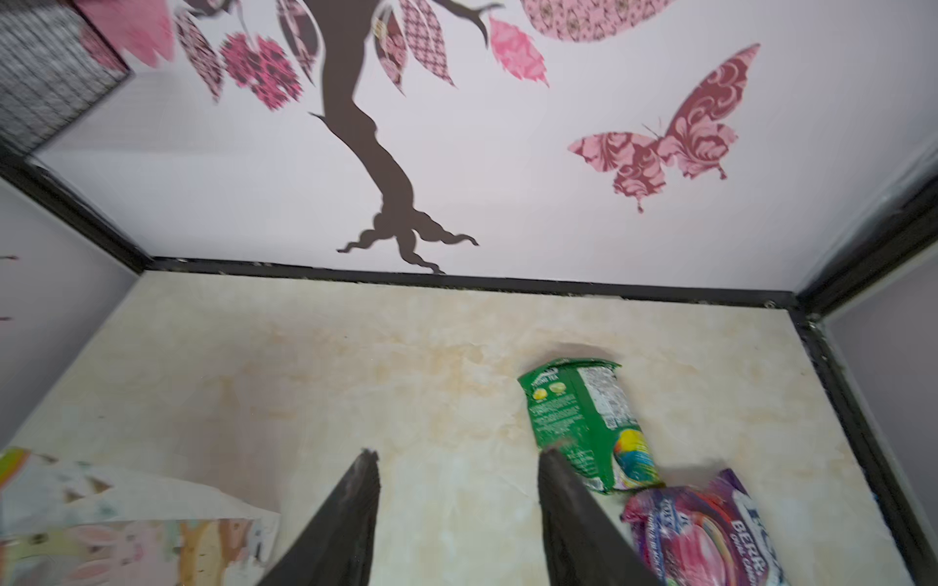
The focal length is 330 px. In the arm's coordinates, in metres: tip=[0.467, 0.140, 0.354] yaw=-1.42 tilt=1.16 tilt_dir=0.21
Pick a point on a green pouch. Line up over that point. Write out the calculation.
Green pouch: at (584, 422)
Going straight down, the gripper lands at: (495, 545)
Offset right in the picture: about 0.109 m
Offset up in the picture: about 0.104 m
Picture right, in the arm's axes = (cos(yaw), sin(yaw)) = (cos(-1.42), sin(-1.42)) = (0.150, -0.989)
Picture up, in the arm's axes = (-sin(yaw), cos(yaw)) = (0.989, 0.150)
Move = offset right * picture right + offset up * picture up = 0.109 * (0.150, -0.989) + 0.104 * (0.989, 0.150) = (0.119, -0.092) m
Target = tip + move = (0.467, 0.140) + (0.119, -0.092) = (0.586, 0.048) m
Distance to move = sqrt(0.119^2 + (-0.092)^2) = 0.150 m
Lined up before moving (within 0.02 m)? 0.150 >= 0.02, so no
